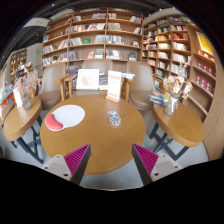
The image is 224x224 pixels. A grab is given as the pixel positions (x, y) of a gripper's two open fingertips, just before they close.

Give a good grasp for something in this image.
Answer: [[45, 127], [58, 119]]

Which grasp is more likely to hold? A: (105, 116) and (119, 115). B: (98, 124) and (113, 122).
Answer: A

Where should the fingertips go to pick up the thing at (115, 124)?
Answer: [[108, 122], [121, 121]]

